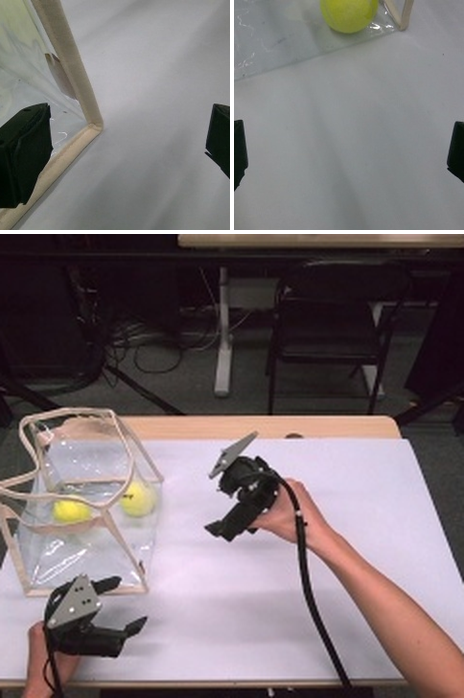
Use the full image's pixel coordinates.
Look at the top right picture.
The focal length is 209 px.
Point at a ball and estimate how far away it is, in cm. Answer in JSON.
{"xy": [347, 14], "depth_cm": 22.4}
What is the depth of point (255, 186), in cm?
20.0
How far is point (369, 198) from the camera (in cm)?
20.1
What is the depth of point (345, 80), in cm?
24.4
